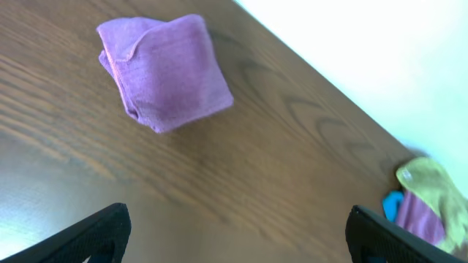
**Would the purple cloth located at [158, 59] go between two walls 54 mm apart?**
No

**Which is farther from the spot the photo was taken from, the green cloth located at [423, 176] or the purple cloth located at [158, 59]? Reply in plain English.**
Of the green cloth located at [423, 176] and the purple cloth located at [158, 59], the one farther from the camera is the green cloth.

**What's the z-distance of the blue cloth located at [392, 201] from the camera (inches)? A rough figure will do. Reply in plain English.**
The blue cloth located at [392, 201] appears at a camera distance of 23 in.

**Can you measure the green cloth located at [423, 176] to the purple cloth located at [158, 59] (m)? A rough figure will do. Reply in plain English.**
Measured point to point, the green cloth located at [423, 176] and the purple cloth located at [158, 59] are 0.70 m apart.

